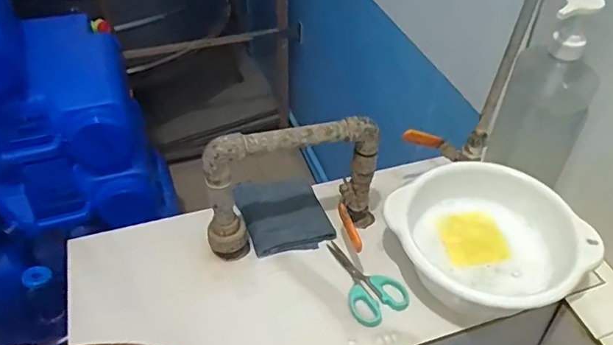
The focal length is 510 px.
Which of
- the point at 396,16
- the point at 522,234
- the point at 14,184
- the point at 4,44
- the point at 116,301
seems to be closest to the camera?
the point at 522,234

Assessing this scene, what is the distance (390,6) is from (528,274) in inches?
46.94

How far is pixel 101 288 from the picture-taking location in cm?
70.2

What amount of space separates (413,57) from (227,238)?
130.7cm

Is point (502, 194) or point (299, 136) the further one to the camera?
point (502, 194)

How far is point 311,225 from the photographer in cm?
63.1

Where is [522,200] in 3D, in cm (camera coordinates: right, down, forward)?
(26.7, 3.4, 61.6)

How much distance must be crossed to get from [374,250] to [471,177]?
6.14 inches

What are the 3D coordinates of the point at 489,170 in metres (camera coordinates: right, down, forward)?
(0.232, -0.002, 0.636)

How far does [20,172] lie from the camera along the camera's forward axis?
43.69 inches

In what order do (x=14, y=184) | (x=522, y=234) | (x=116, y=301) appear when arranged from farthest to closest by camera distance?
(x=14, y=184)
(x=116, y=301)
(x=522, y=234)

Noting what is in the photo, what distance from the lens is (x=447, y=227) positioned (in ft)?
2.02

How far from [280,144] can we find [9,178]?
0.82 metres

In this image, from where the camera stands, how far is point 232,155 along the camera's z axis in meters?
0.53

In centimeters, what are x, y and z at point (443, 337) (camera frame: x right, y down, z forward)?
(15.1, 18.2, 54.9)

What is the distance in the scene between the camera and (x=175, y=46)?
69.05 inches

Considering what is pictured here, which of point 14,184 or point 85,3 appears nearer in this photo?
point 14,184

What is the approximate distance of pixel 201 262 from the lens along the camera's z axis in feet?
2.06

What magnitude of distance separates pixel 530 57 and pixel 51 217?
3.374 ft

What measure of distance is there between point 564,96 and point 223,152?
386 millimetres

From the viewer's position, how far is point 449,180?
648 mm

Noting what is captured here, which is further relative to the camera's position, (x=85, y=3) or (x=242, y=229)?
(x=85, y=3)

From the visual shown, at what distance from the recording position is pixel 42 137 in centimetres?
109.1
